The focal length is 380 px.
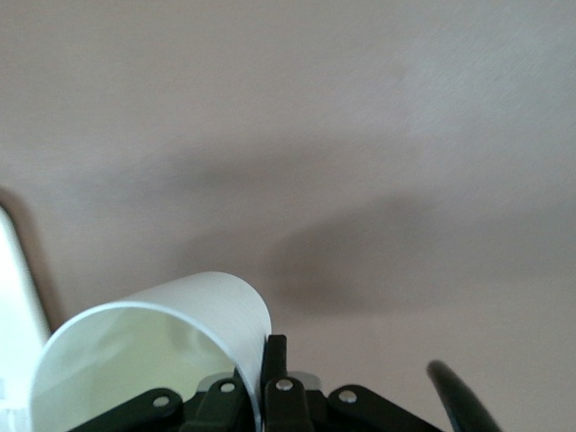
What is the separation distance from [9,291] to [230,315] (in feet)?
0.759

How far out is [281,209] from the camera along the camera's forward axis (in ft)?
0.798

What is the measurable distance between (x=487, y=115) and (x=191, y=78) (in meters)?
0.176

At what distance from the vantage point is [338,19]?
21.6 centimetres

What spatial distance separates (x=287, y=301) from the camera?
10.06 inches

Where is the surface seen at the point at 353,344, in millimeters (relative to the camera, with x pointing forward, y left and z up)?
(255, -44, -86)

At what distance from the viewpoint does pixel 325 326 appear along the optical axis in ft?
0.838

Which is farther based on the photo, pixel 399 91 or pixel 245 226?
pixel 245 226

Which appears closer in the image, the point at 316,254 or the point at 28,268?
the point at 316,254

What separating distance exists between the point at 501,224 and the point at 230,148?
17.1 cm

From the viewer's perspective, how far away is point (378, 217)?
0.773 ft

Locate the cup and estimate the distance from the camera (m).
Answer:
(140,358), 0.176 m

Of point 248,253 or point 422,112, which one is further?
point 248,253

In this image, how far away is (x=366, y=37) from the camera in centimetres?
21.6

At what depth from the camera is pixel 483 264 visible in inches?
9.14

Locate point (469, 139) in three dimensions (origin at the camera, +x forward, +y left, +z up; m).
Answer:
(0.219, -0.105, 0.044)

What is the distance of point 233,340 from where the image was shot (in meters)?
0.126

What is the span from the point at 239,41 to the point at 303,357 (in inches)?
8.24
